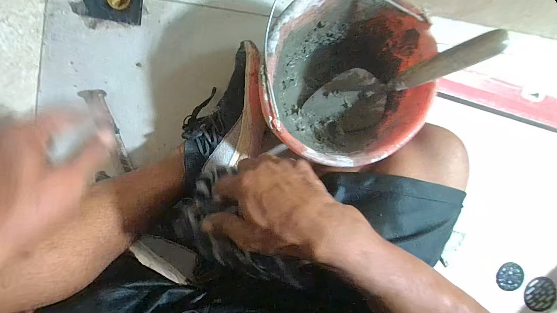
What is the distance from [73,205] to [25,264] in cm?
12.5

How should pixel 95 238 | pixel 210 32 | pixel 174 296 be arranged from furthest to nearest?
pixel 210 32
pixel 174 296
pixel 95 238

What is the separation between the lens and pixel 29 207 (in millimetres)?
176

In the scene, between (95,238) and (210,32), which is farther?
(210,32)

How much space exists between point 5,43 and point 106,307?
42.1cm

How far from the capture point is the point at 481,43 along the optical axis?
291 mm

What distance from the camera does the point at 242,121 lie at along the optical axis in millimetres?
391

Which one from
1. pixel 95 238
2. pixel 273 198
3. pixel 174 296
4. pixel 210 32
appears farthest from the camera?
pixel 210 32

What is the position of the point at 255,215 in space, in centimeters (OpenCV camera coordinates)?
(-2.1, 5.3, 23.0)

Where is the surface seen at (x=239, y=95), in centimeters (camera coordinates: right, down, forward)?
(-5.9, -9.4, 38.5)

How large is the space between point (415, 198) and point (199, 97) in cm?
39.6

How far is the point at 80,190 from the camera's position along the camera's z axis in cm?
20.5

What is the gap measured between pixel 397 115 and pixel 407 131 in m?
0.04

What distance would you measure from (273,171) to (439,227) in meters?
0.25

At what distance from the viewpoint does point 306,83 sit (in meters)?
0.45

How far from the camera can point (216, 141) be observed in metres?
0.40

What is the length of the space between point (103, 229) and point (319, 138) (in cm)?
32.7

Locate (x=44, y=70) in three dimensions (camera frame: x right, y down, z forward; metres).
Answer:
(-0.417, -0.153, 0.449)

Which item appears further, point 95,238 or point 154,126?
point 154,126

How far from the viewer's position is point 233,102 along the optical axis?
39.0 centimetres

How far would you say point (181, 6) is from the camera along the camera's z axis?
466 millimetres

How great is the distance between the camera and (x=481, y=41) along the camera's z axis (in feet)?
0.95

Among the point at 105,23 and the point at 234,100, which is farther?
the point at 105,23
